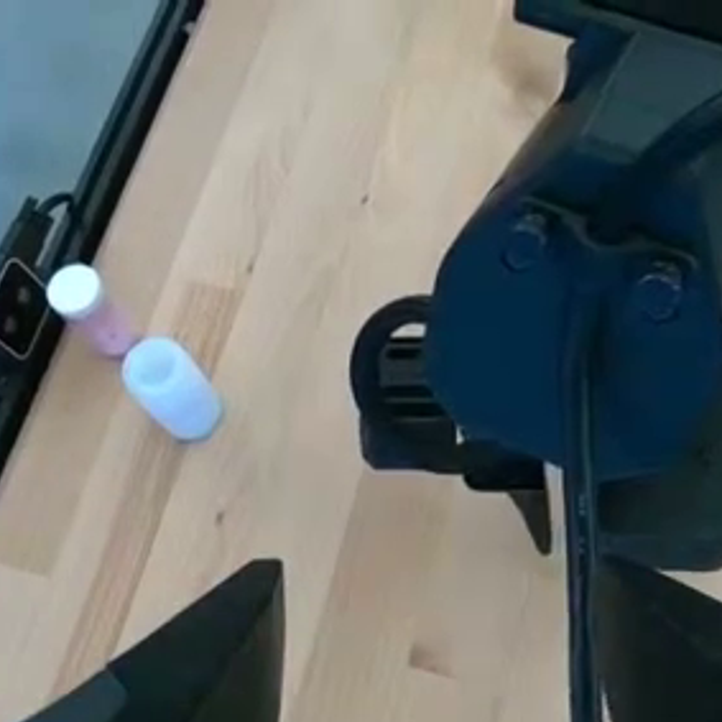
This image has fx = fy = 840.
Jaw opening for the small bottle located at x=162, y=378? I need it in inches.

~1.3 inches.

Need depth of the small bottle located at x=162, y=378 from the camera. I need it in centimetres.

~38.9 centimetres.

